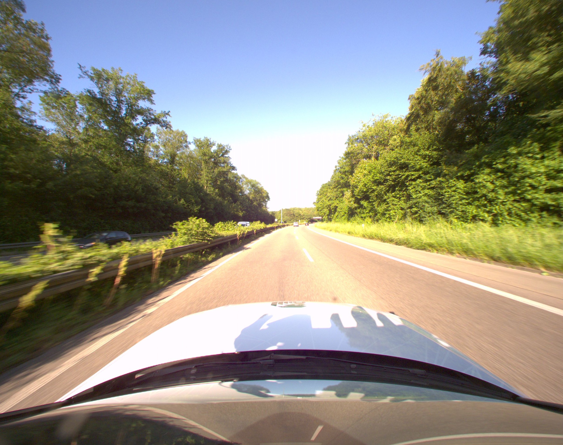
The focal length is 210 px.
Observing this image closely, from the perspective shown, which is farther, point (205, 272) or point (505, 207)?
point (505, 207)

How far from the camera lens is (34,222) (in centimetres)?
1754

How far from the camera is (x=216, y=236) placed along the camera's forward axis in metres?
10.2

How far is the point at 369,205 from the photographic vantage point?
29283 millimetres

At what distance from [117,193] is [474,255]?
3285cm

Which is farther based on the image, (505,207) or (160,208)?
(160,208)

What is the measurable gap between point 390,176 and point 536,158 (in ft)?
39.0

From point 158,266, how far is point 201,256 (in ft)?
7.60

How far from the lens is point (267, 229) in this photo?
35.7 m

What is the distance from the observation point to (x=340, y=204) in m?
51.4

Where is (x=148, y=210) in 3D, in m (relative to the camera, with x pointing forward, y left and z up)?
(32.40, 20.99, 1.70)

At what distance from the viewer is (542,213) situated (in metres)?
9.53

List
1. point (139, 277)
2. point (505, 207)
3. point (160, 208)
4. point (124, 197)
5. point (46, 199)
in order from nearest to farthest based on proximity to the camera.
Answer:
point (139, 277), point (505, 207), point (46, 199), point (124, 197), point (160, 208)

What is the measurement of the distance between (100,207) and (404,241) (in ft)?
99.8

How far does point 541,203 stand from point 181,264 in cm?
1577

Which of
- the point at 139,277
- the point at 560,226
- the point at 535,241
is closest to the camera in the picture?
the point at 139,277

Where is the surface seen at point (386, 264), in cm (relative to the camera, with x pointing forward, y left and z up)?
(779, -374, -158)

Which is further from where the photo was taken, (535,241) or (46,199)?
(46,199)

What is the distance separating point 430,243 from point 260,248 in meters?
9.28

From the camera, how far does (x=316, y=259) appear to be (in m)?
8.95

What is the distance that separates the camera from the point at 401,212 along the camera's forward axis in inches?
857

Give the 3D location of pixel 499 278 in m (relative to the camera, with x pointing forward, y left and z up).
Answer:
(5.69, -5.78, -1.53)

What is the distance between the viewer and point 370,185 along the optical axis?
85.3 ft
